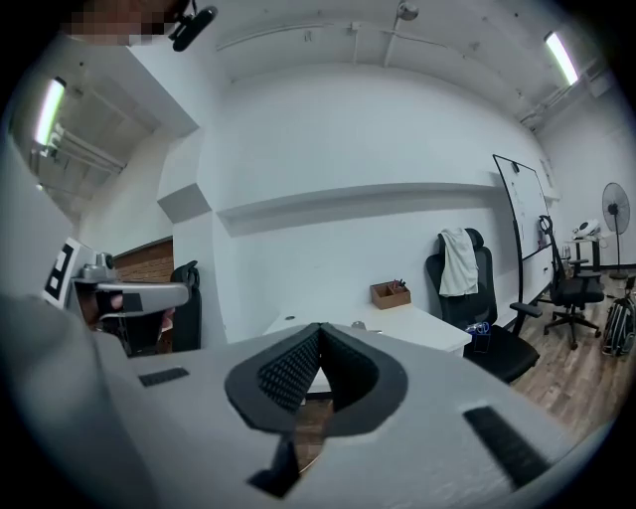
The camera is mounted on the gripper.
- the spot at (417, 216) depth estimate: 99.5 centimetres
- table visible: yes
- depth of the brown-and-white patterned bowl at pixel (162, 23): not in the image
